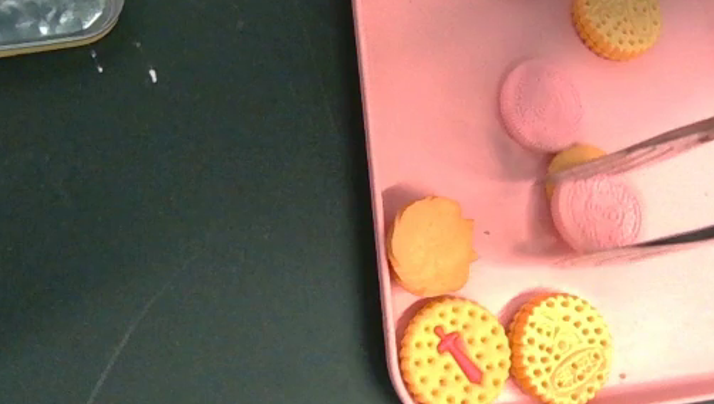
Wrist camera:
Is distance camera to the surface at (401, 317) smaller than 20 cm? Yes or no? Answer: No
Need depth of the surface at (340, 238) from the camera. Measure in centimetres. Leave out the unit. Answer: 26.0
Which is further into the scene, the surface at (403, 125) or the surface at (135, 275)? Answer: surface at (403, 125)
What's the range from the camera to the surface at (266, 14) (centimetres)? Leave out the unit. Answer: 26.8
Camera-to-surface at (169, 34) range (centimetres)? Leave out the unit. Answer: 25.4
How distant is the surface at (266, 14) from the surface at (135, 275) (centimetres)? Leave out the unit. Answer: 12.3
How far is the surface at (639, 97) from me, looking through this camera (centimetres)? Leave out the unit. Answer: 31.4
